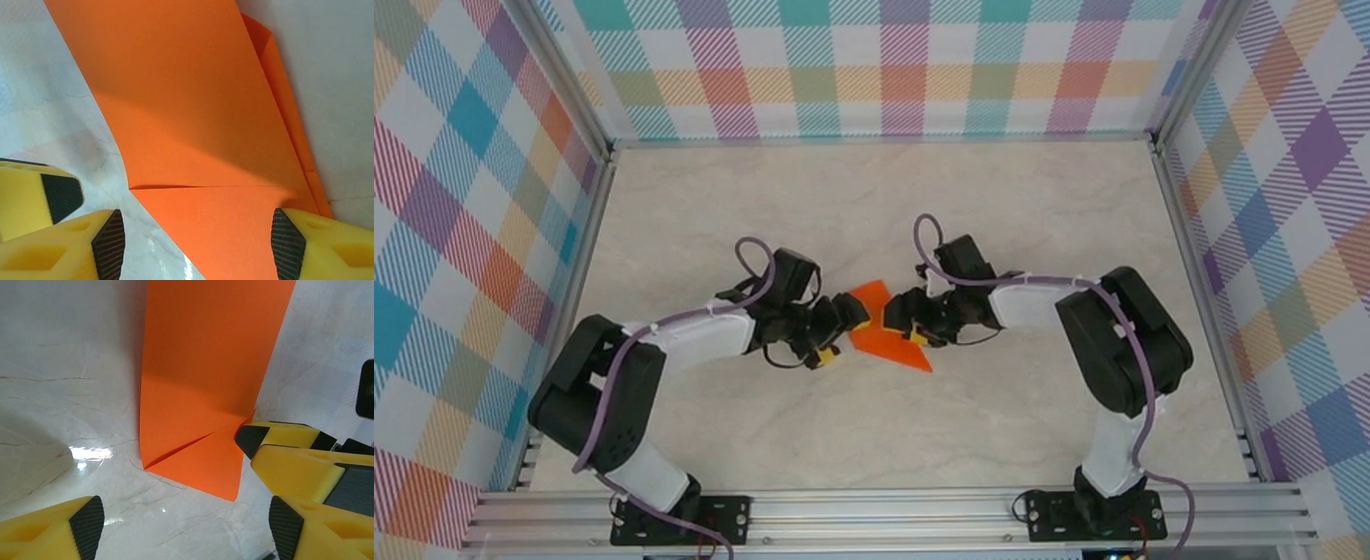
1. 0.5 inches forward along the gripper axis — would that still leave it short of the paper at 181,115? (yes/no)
yes
